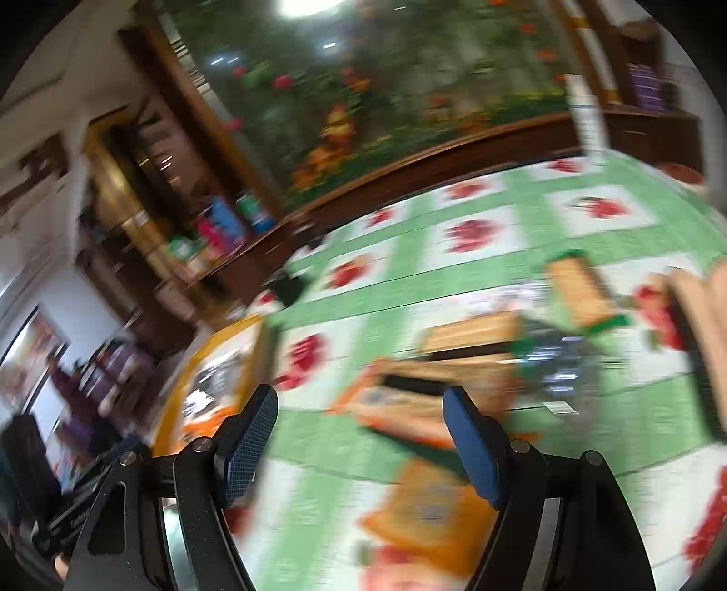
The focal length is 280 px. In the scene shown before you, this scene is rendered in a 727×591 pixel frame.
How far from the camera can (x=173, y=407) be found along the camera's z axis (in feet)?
1.175

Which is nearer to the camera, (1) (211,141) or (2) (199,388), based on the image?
(2) (199,388)

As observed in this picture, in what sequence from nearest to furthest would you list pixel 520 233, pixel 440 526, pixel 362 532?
pixel 440 526 < pixel 362 532 < pixel 520 233

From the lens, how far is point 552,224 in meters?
0.278

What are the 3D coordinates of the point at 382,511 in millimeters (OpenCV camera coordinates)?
(15, 125, 143)

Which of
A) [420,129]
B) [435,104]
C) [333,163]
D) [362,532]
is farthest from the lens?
[333,163]

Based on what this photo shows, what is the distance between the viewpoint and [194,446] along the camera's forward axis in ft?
0.230

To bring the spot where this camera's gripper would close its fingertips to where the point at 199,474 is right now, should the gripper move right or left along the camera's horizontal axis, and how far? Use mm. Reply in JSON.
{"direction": "left", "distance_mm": 46}

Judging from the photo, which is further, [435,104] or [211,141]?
[211,141]

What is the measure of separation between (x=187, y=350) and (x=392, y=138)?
3448mm

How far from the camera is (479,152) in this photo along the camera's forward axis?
3.158 feet

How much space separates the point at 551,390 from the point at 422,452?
101 millimetres

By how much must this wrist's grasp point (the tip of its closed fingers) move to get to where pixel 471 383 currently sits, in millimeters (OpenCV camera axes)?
(67, 6, 27)

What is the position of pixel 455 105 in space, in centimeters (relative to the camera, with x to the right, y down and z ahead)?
(41.9, -90.2, 91.0)

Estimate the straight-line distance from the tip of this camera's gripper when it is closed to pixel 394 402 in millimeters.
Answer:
53

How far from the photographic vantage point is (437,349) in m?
0.213

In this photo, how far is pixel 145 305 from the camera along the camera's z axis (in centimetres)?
293.4

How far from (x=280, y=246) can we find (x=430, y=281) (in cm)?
137.1

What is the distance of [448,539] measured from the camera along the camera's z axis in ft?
0.359

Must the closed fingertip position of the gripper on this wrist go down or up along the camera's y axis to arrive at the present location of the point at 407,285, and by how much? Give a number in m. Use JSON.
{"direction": "up", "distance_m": 0.071}

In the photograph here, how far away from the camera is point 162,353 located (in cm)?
348.6

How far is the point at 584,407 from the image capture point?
13.3 cm

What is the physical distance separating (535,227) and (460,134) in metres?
0.975

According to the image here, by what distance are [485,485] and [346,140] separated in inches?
54.25

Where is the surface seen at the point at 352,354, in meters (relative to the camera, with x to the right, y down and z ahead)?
(-0.007, 0.045, 0.303)

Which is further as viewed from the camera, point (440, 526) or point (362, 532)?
point (362, 532)

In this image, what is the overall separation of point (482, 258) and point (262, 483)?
34.3 cm
